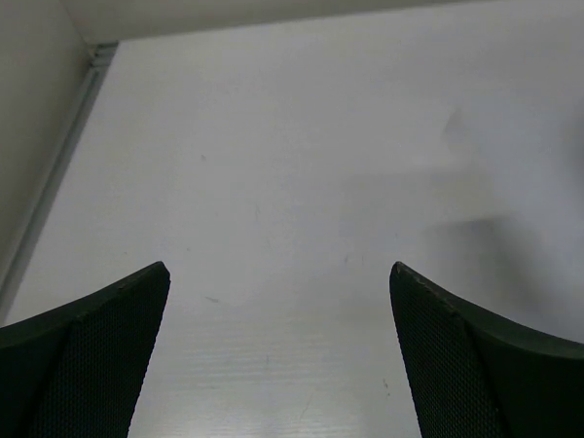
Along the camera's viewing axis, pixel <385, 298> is 293mm out.
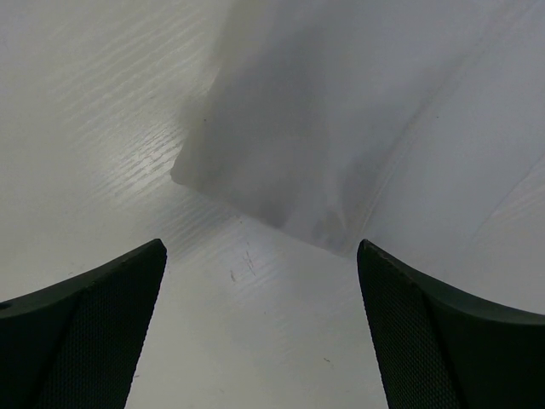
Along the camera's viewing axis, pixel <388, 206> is 207mm out.
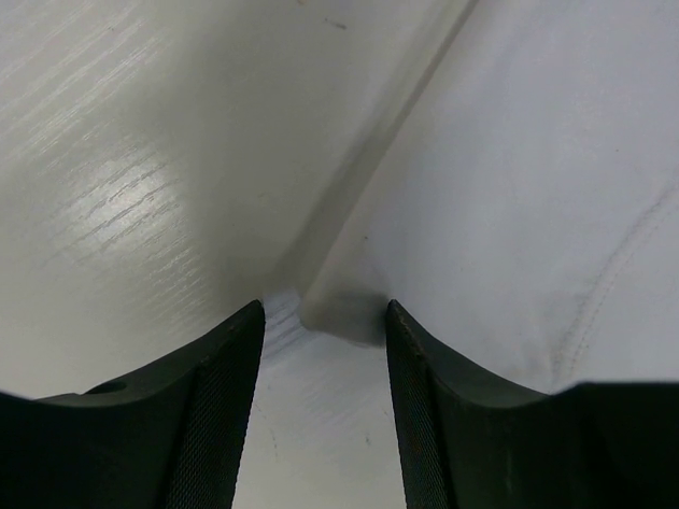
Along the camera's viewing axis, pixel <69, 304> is 136mm out.
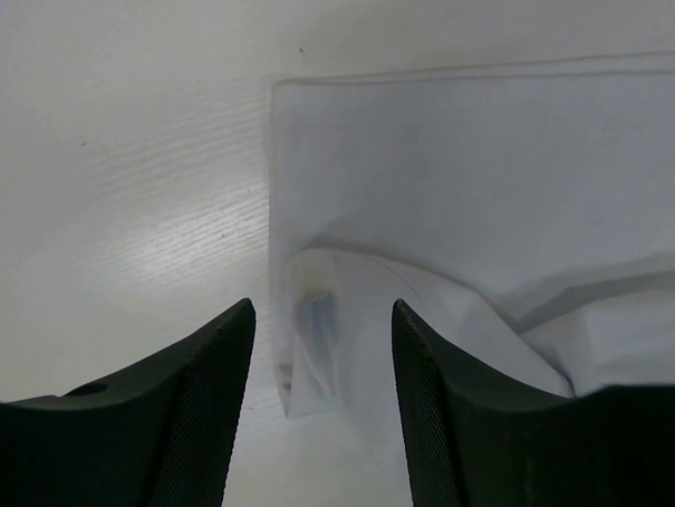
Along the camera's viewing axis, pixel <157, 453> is 67mm out.
